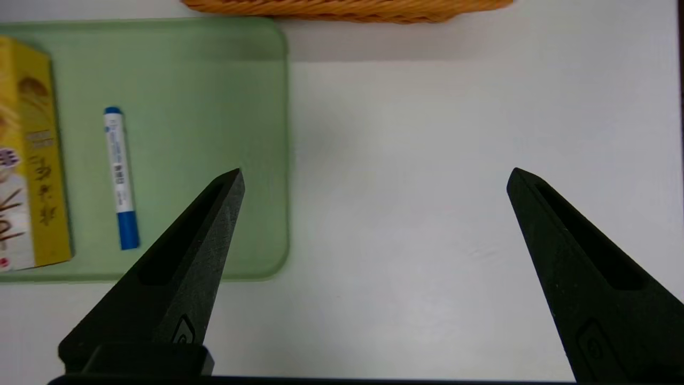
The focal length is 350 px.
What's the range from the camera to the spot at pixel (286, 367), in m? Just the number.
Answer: 0.351
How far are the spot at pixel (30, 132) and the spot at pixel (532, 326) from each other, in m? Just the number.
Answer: 0.520
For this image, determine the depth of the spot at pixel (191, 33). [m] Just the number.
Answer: 0.365
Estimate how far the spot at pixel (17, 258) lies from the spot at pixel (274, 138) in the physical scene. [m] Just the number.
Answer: 0.247
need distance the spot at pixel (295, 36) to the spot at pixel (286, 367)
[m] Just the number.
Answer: 0.343
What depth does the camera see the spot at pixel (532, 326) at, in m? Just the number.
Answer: 0.350
